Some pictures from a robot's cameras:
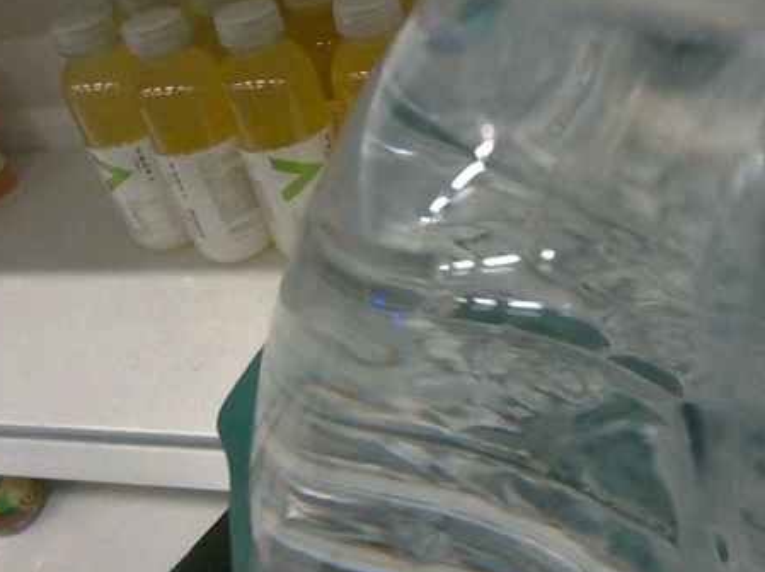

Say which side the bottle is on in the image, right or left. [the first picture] left
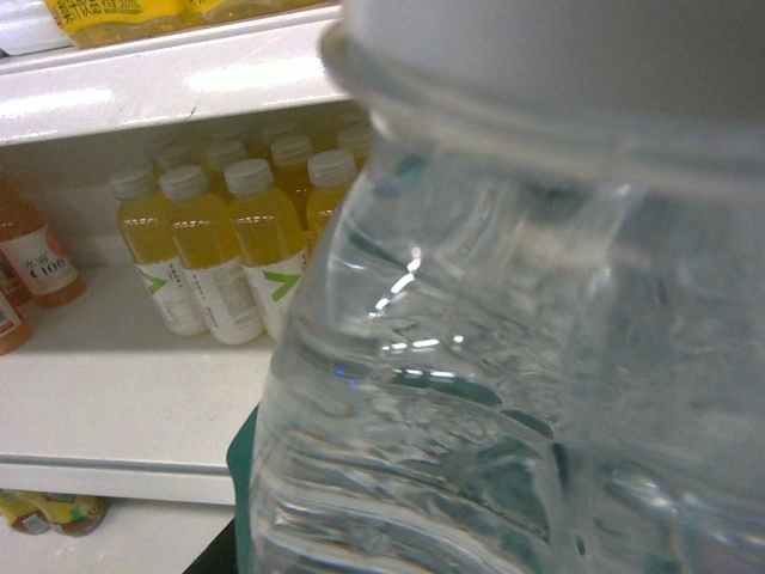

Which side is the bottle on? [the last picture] left
